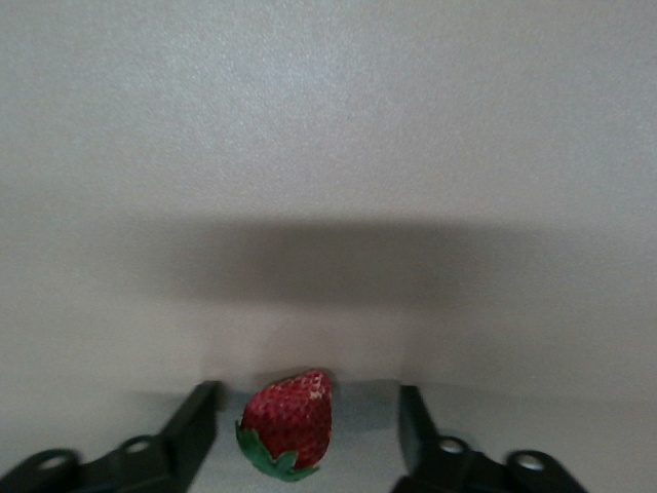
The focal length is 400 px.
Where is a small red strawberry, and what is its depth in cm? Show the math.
Location: (283, 430)
Edges: (236, 424), (331, 426)
Span in the image = √((331 − 236)² + (426 − 424)²) = 95 px
Actual span ≈ 3.2 cm
Distance from the camera = focal length × actual span / span in the image = 400 × 3.2 / 95 = 13.5 cm
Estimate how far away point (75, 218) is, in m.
0.134
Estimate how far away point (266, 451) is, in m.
0.126
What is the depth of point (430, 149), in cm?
13.2
